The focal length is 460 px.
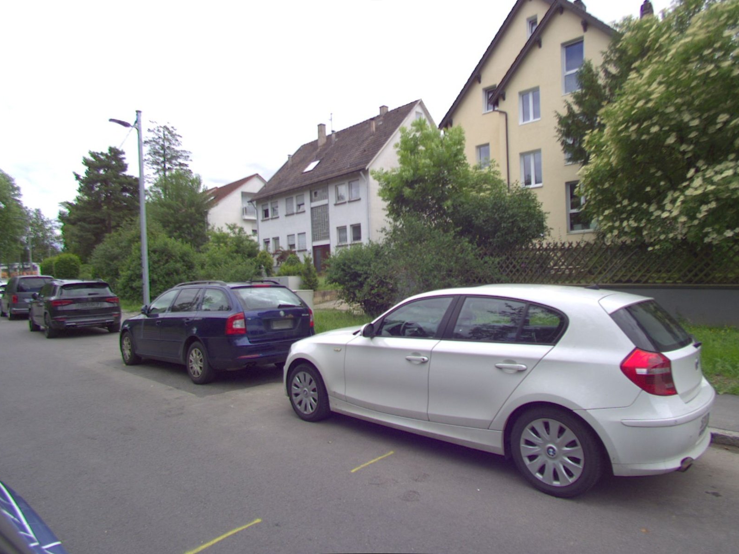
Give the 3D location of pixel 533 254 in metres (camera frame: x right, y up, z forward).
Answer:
(4.48, 0.60, 12.51)

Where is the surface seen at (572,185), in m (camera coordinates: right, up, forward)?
(8.86, 3.88, 19.96)

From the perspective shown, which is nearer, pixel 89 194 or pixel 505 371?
pixel 505 371

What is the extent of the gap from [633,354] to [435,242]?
10.6 meters

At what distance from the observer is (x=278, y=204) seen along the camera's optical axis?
118 feet

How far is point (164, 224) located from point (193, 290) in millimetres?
25792

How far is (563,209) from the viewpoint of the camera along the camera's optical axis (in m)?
20.2

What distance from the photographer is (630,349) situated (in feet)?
9.74

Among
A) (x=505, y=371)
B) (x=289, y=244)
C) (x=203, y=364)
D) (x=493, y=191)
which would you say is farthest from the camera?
(x=289, y=244)

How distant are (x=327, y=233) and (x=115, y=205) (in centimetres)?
3575

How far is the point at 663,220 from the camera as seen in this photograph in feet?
33.1

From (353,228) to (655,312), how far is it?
22239mm

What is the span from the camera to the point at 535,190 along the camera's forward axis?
21.3m

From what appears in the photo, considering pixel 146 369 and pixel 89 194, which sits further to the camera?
pixel 89 194

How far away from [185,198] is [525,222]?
41776 millimetres

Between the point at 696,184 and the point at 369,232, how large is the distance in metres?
21.0

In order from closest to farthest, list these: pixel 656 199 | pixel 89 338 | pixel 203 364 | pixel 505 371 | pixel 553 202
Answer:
pixel 505 371
pixel 203 364
pixel 656 199
pixel 89 338
pixel 553 202

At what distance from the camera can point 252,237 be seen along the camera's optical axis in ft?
157

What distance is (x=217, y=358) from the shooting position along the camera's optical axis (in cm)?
640

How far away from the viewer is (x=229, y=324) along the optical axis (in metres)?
6.54

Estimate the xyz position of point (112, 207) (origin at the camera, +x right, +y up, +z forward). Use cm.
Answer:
(-3363, 884, 6122)

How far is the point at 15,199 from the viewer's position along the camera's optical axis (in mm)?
79554

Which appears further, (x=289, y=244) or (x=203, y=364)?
(x=289, y=244)
